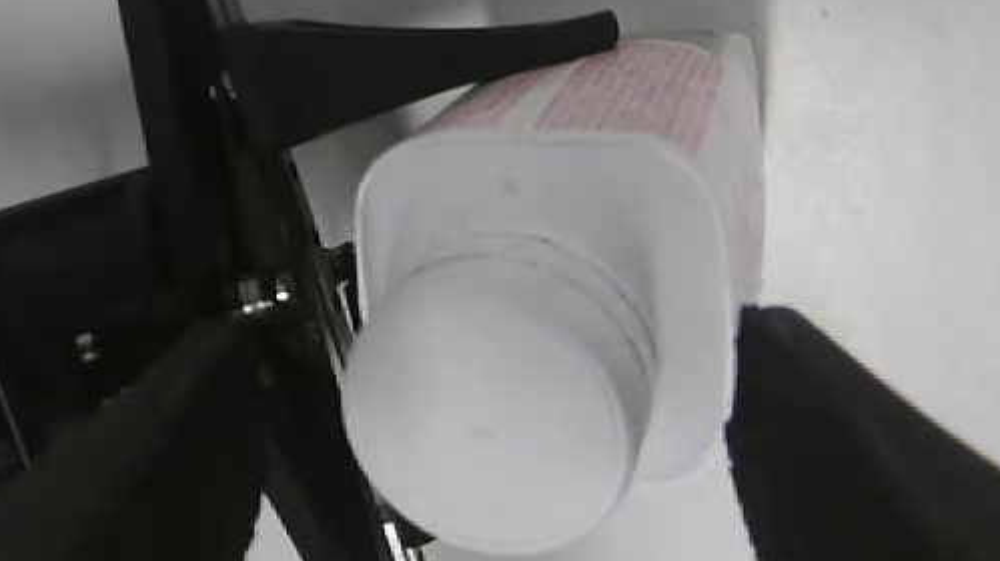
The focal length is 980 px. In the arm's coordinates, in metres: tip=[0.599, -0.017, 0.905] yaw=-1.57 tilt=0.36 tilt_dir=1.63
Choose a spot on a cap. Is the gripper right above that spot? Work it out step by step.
Cap: at (495, 425)
Where the gripper would land: (500, 383)
Offset right in the image ≈ 0.003 m
Offset up in the image ≈ 0.000 m
Image right, in the arm's axes = (cos(yaw), sin(yaw)) = (cos(-1.57), sin(-1.57)) = (0.001, -1.000)
Image up, in the arm's axes = (-sin(yaw), cos(yaw)) = (1.000, 0.001)
Move = offset right × image right + offset up × image up = 0.003 × (0.001, -1.000) + 0.000 × (1.000, 0.001) = (0.000, -0.003) m
Target = tip + move = (0.599, -0.017) + (0.000, -0.003) = (0.599, -0.020) m
Length of the move = √(0.000² + (-0.003)²) = 0.003 m
Lined up (within 0.02 m)? 0.003 < 0.02, so yes
